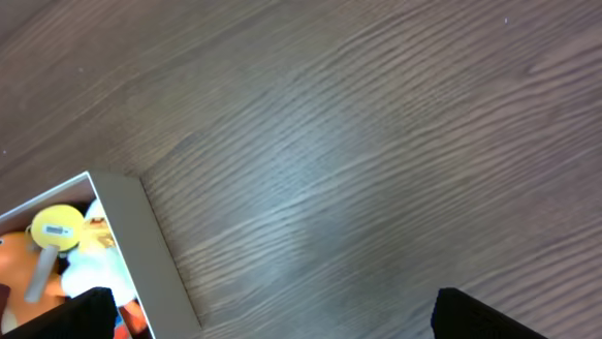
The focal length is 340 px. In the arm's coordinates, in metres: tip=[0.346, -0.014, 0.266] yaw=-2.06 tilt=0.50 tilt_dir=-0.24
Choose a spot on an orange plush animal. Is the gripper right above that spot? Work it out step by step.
Orange plush animal: at (8, 262)
Going straight down, the gripper lands at: (304, 230)
Error right in the image: about -0.315 m
Error up in the image: about -0.034 m
Image right, in the arm's axes = (cos(yaw), sin(yaw)) = (cos(-2.06), sin(-2.06)) = (-0.470, -0.883)
Image up, in the arm's axes = (-sin(yaw), cos(yaw)) = (0.883, -0.470)
Move = error right * image right + error up * image up = -0.315 * (-0.470, -0.883) + (-0.034) * (0.883, -0.470) = (0.118, 0.294) m
Target = tip + move = (0.346, -0.014) + (0.118, 0.294) = (0.464, 0.280) m
Distance to move = sqrt(0.118^2 + 0.294^2) = 0.317 m
Lined up (within 0.02 m)? 0.317 >= 0.02, so no
